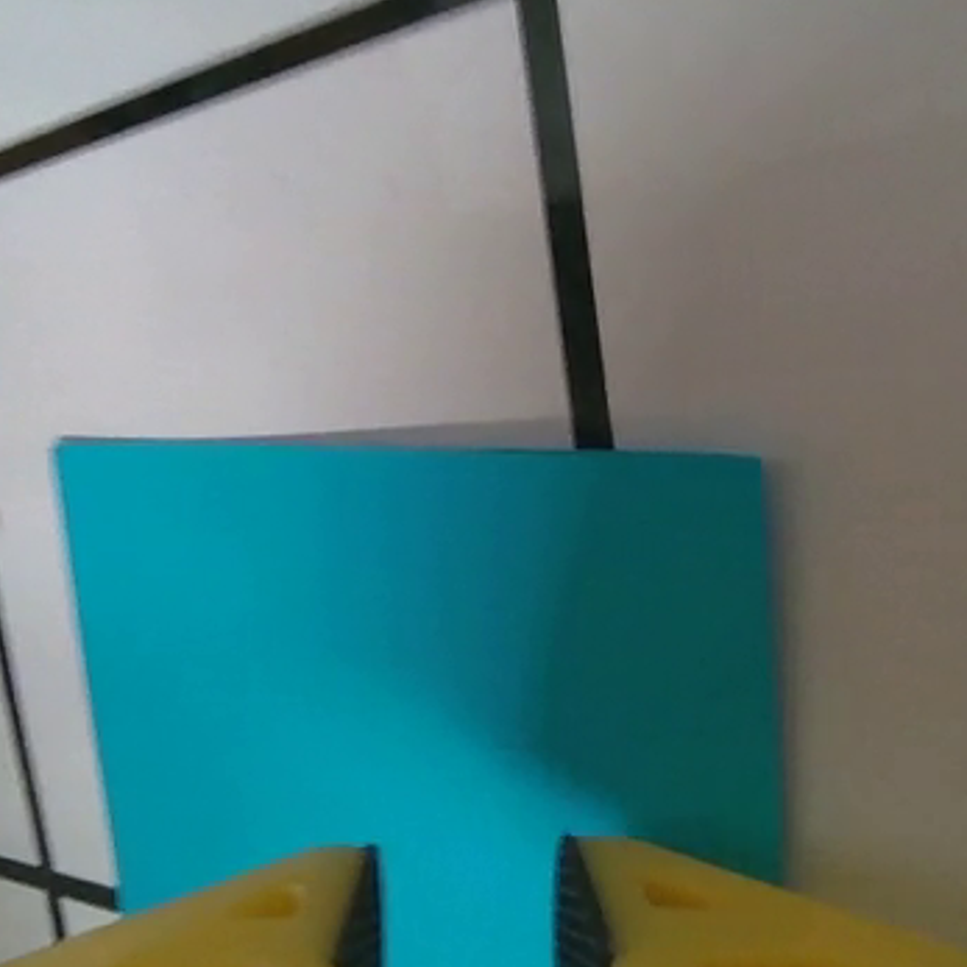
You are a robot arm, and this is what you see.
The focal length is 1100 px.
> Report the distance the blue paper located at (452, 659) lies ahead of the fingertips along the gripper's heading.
2.3 centimetres.
